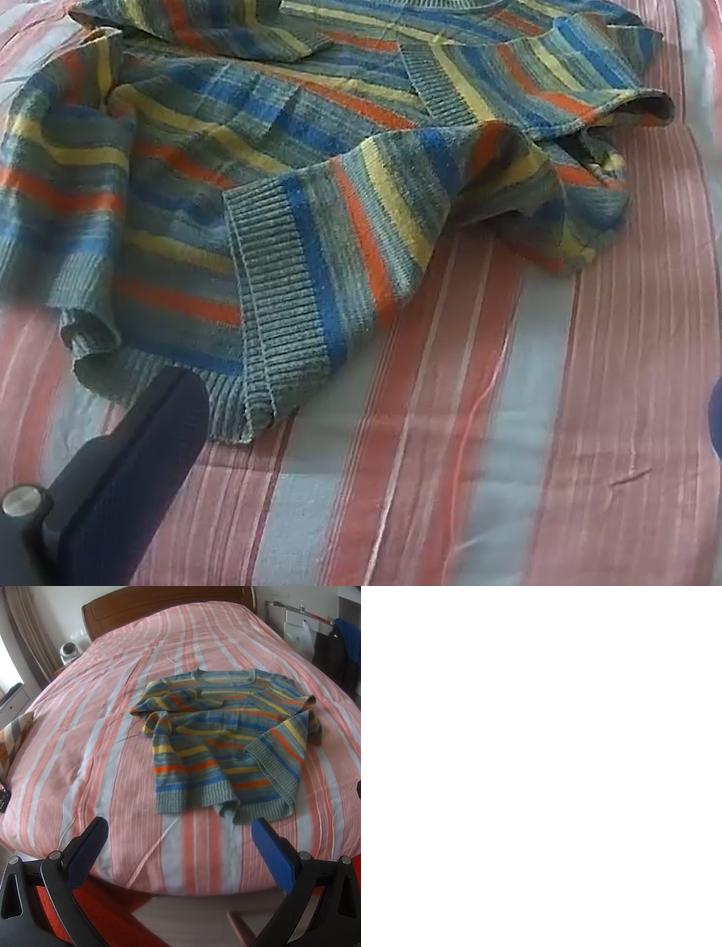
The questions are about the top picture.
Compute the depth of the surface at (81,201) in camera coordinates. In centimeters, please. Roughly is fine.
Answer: Its depth is about 28cm.
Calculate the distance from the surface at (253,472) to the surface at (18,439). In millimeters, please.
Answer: Roughly 125mm.
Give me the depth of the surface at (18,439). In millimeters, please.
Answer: About 252mm.
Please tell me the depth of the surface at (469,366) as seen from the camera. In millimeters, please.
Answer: That's 258mm.
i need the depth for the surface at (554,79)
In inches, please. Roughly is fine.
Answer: Approximately 14in.
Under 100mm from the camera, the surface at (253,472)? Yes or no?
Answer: No
